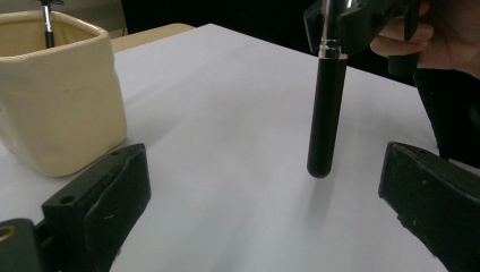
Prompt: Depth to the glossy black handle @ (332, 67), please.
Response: ~141 millimeters

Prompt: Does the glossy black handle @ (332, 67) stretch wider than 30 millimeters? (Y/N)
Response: N

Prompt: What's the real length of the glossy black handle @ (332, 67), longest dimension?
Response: ~75 millimeters

